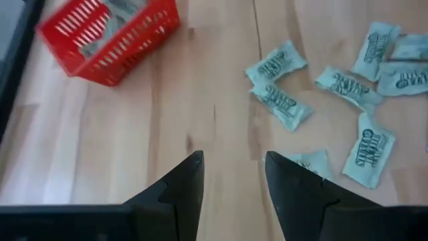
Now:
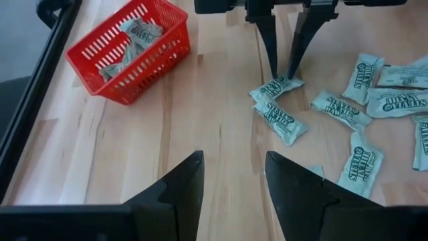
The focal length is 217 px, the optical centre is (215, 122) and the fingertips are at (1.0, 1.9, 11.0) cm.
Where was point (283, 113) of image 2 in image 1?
[283, 96]
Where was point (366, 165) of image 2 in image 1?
[375, 149]
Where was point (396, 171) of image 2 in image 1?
[408, 155]
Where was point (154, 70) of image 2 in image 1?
[140, 47]
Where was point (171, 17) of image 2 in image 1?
out of view
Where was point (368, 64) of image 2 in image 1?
[381, 34]
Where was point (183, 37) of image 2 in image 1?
[170, 7]
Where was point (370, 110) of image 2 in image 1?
[381, 87]
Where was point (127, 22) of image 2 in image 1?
out of view
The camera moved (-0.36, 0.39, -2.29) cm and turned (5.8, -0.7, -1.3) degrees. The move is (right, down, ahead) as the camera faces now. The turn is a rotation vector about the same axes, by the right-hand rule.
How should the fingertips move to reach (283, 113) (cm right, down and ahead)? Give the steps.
Match in image 1: (283, 96)
Lens distortion: small
Corrected for the turn = (283, 96) rotated by (-5.8, 0.7, 1.3) degrees = (286, 120)
Parallax in y = 120 - 113 = 7 px, too small to triangulate
Estimated depth ≈ 23.2 cm
Right of the camera = (x - centre x) × depth / focal length = (283 - 215) × 23.2 / 217 = 7.3 cm
Down from the camera = (y - centre y) × depth / focal length = (113 - 122) × 23.2 / 217 = -1.0 cm
Offset = (right, down, depth) - fingertips = (7.3, -1.0, 23.2) - (1.0, 1.9, 11.0) = (6.3, -2.9, 12.2) cm
Between the fingers? no
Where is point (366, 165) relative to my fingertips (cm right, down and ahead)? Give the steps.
Match in image 1: (375, 149)
Lens distortion: small
Corrected for the turn = (375, 149) rotated by (-5.8, 0.7, 1.3) degrees = (381, 176)
Parallax in x = 381 - 366 = 15 px
Pixels from centre = 381 - 215 = 166 px
Depth = (focal length × move right - pixels from centre × move ahead) / parallax = (217 × (-0.36) - 166 × (-2.29)) / 15 = (-78.12 - (-380.14)) / 15 = 302.02 / 15 = 20.1 cm
Right of the camera = (x - centre x) × depth / focal length = (366 - 215) × 20.1 / 217 = 14.0 cm
Down from the camera = (y - centre y) × depth / focal length = (165 - 122) × 20.1 / 217 = 4.0 cm
Offset = (right, down, depth) - fingertips = (14.0, 4.0, 20.1) - (1.0, 1.9, 11.0) = (13.0, 2.1, 9.1) cm
Between the fingers? no
